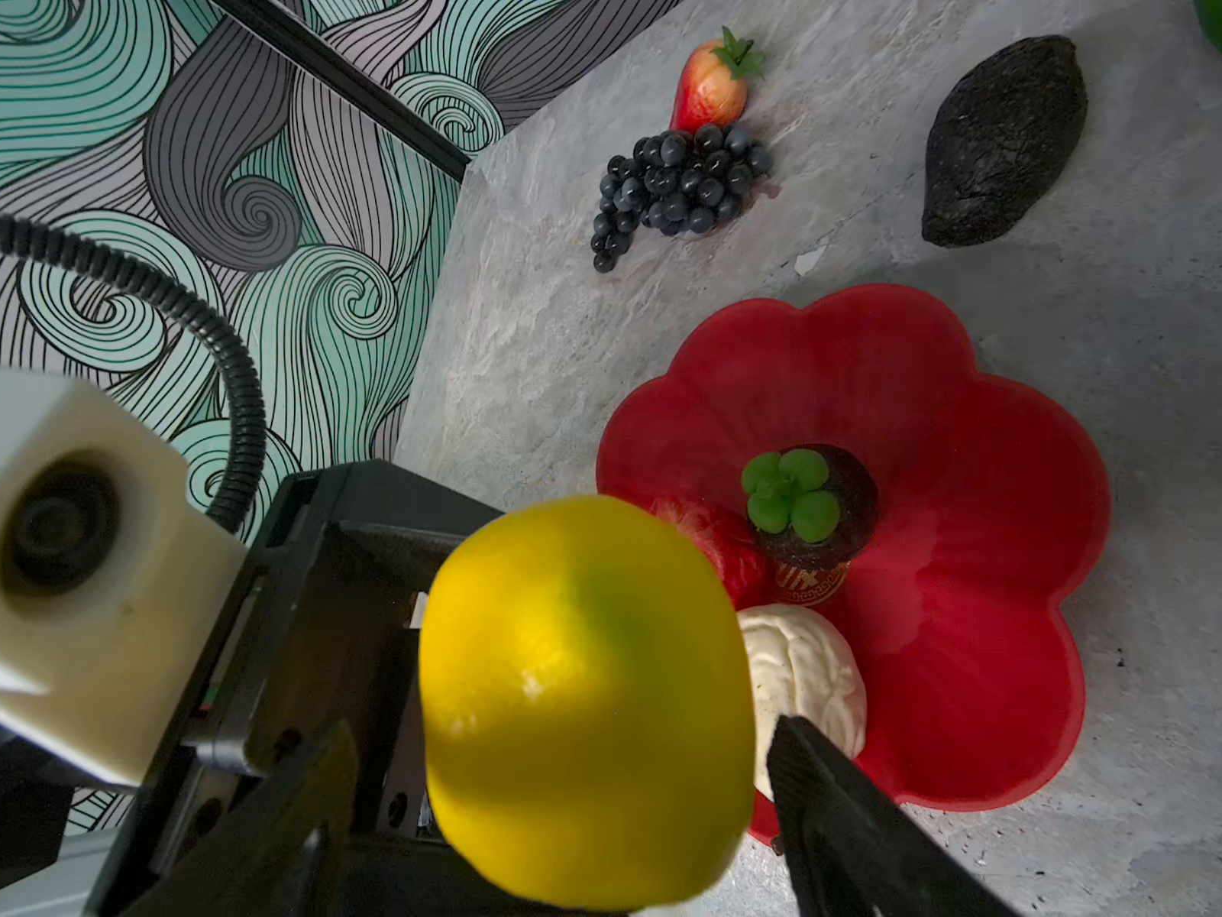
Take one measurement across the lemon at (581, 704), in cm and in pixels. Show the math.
Actual size ≈ 5.0 cm
Endpoints: (423, 718), (750, 690)
Size in the image = √((750 − 423)² + (718 − 690)²) = 328 px
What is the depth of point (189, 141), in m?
0.610
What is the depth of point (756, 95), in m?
0.405
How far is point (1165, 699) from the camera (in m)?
0.187
